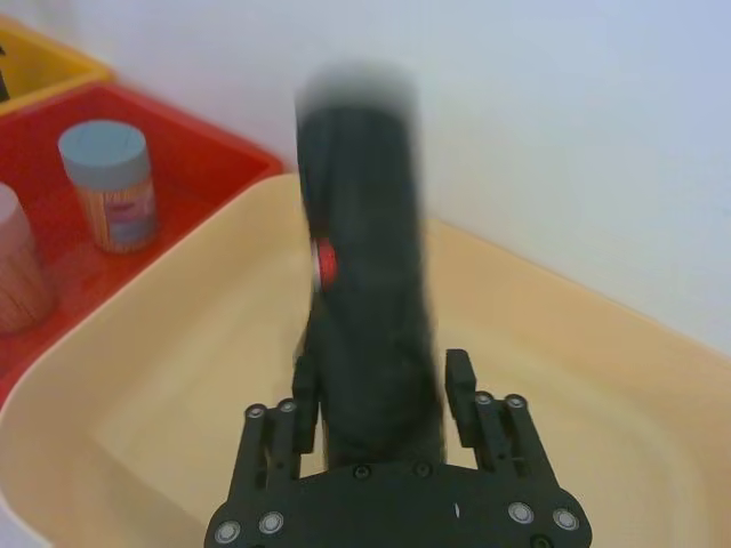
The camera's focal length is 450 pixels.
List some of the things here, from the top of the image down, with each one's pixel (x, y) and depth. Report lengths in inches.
1. yellow plastic bin: [34, 67]; 15.0 in
2. red plastic bin: [199, 167]; 13.9 in
3. beige plastic bin: [126, 432]; 9.5 in

